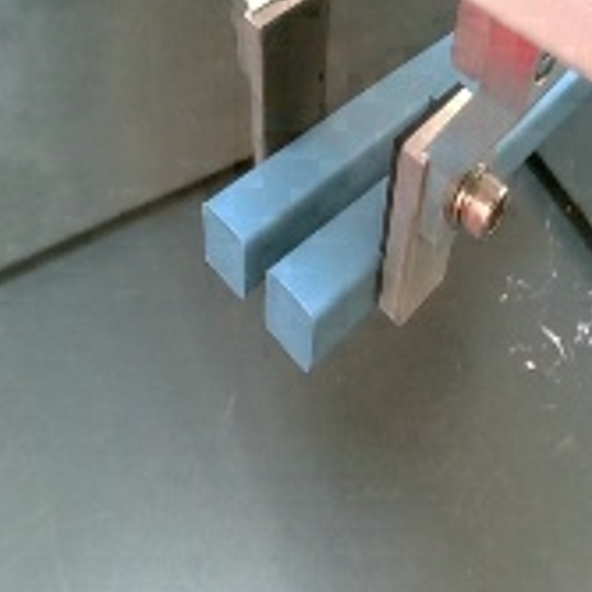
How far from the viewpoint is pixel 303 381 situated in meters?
0.231

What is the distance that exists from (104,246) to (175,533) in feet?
0.375

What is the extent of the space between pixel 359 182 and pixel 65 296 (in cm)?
15.4

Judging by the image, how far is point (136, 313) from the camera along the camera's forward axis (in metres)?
0.248

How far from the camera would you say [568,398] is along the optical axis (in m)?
0.224

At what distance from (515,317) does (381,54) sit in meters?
0.126

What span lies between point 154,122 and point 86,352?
8.6 cm

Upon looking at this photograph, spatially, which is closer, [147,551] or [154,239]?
[147,551]

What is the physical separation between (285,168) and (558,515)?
0.142 m

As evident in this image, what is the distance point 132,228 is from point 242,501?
0.119 metres

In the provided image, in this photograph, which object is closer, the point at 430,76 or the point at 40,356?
the point at 430,76

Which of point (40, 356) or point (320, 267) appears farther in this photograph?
point (40, 356)

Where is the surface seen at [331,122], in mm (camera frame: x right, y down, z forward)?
(11, -39, 167)

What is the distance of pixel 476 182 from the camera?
115 mm

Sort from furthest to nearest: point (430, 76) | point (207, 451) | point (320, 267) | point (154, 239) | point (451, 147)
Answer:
1. point (154, 239)
2. point (207, 451)
3. point (430, 76)
4. point (320, 267)
5. point (451, 147)

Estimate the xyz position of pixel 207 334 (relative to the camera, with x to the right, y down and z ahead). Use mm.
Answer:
(-38, 13, 242)

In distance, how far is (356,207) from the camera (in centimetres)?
15.0

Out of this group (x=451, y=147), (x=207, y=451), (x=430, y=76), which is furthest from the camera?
(x=207, y=451)

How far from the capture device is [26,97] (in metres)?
0.246

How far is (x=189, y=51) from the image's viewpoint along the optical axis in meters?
0.264

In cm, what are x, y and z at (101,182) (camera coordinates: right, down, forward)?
(-9.0, -3.9, 26.0)

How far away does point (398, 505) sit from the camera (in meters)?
0.206

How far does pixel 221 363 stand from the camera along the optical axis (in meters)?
0.236
